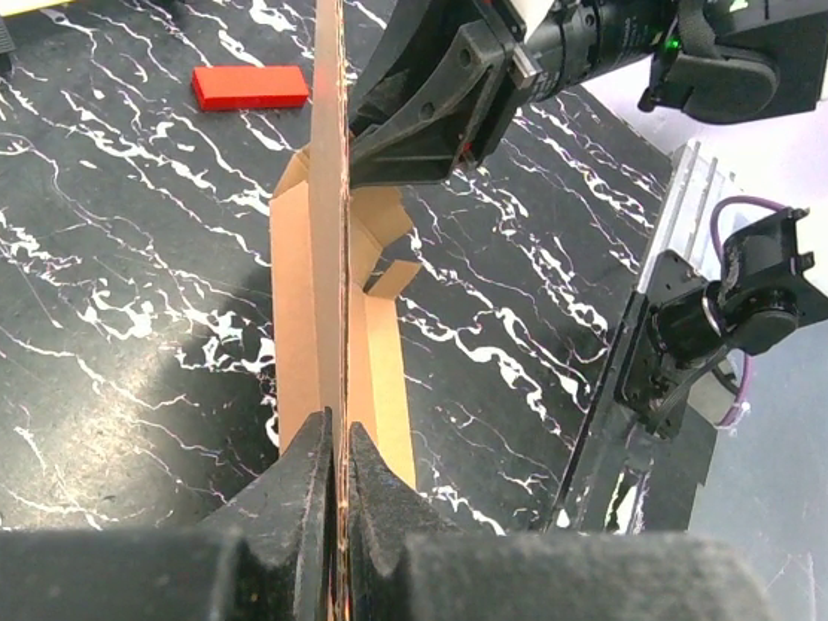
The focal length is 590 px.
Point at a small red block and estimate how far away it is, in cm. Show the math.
Position in the image: (222, 88)
Edges: (249, 65), (250, 107)
Span in pixels = √((250 - 249)² + (107 - 65)²) = 42 px
Actual span ≈ 3.3 cm
Depth = focal length × actual span / span in pixels = 590 × 3.3 / 42 = 46.4 cm
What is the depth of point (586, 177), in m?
0.59
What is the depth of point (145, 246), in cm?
38.1
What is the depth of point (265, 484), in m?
0.10
